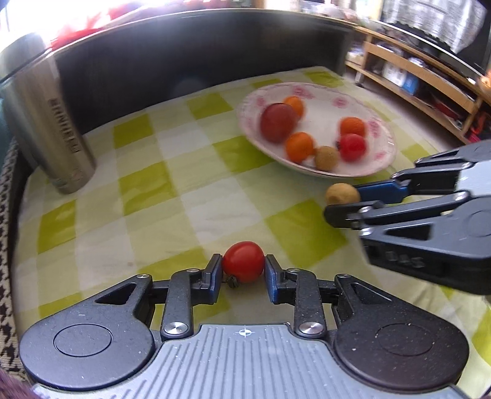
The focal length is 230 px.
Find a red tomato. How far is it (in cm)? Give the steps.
Position in the image: (243, 261)
Opposite edges: (236, 277), (254, 242)
Size in the image = √((254 − 236)² + (277 − 242)²) = 39 px
Physical size ≈ 2.6 cm
Distance = focal length × physical size / size in the image = 230 × 2.6 / 39 = 15.3 cm
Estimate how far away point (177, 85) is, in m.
0.302
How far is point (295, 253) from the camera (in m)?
0.178
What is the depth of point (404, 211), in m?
0.097
